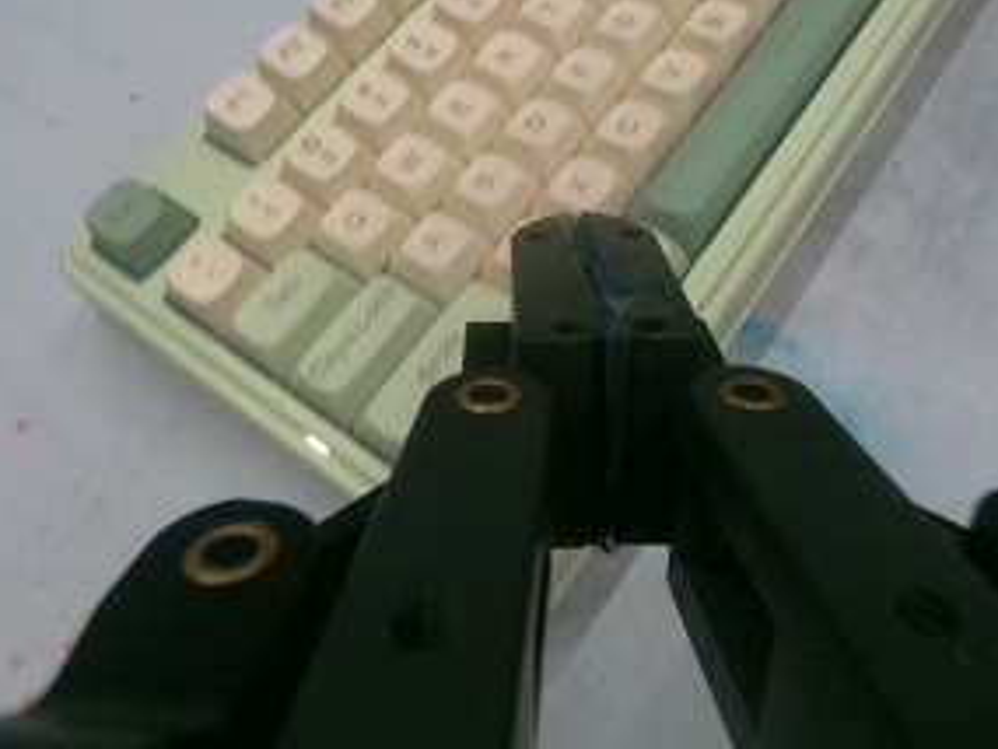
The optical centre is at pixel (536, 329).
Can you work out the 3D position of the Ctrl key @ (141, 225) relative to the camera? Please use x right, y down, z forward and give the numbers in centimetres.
-8.9, -2.4, 17.0
